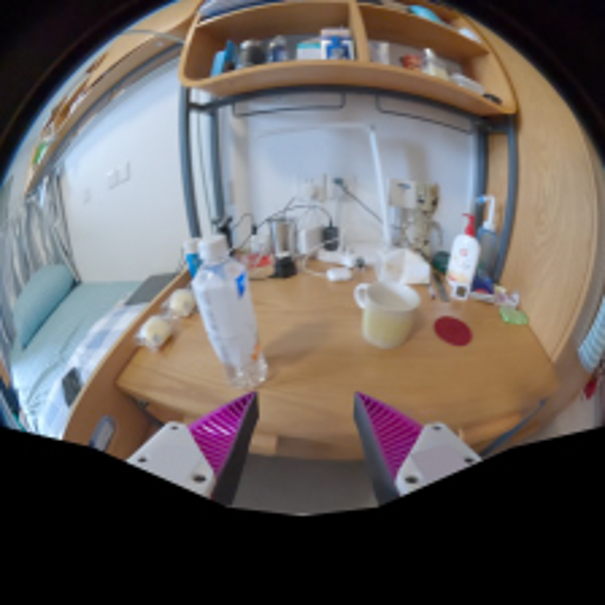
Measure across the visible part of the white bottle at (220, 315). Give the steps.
Physical span ≈ 5.8 cm
Edges: (203, 321), (252, 305)
Span in the image = √((252 - 203)² + (321 - 305)²) = 52 px
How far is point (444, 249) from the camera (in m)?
0.686
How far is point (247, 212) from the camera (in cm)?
70.8
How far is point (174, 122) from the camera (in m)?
0.541
